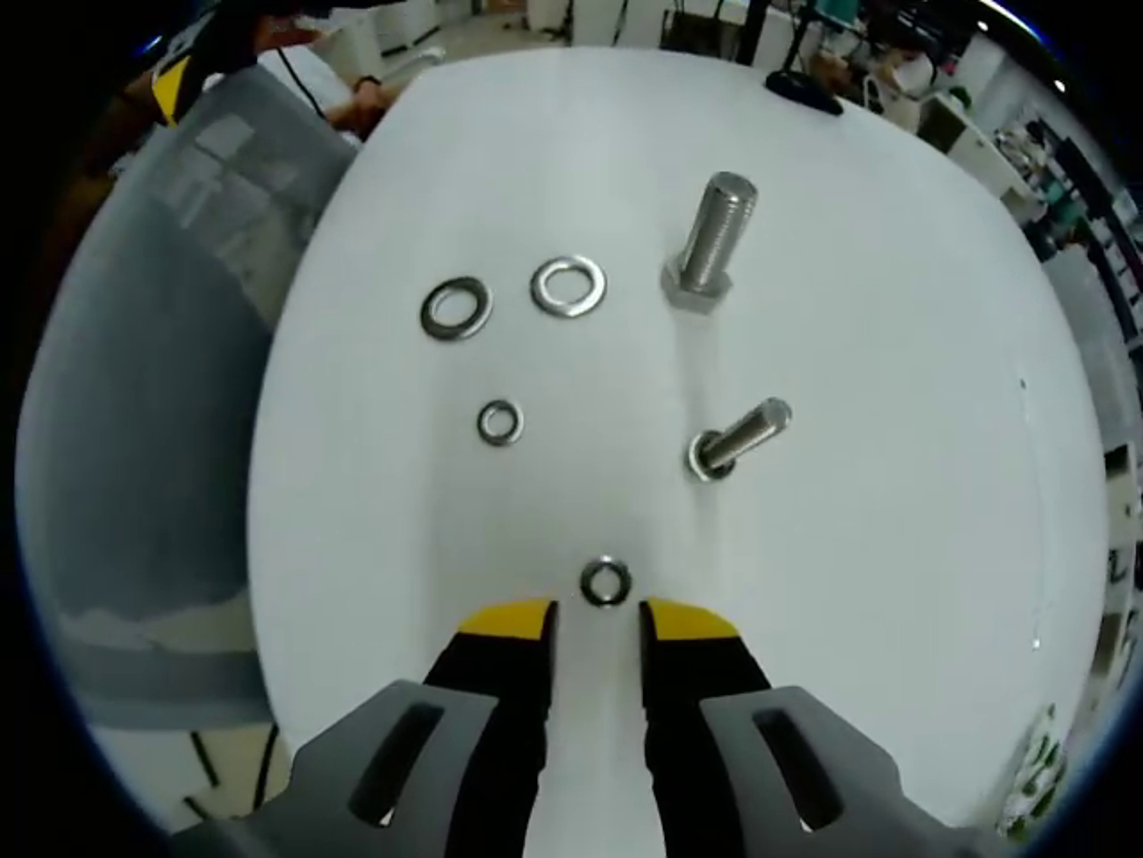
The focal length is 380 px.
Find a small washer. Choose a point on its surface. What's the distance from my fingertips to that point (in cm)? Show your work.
Where the fingertips would meet: pixel (594, 610), depth ≈ 12.5 cm
Small washer: pixel (608, 580), depth ≈ 13.2 cm
Forward = object depth − fingertip depth = 13.2 − 12.5 = 0.7 cm
Right of the fingertips ≈ 0.5 cm
Down from the fingertips ≈ -0.9 cm
Total distance = √(forward² + right² + down²) = √(0.7² + 0.5² + (-0.9)²) = 1.2 cm
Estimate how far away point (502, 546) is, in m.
0.136
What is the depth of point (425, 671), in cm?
12.1
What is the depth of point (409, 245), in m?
0.177
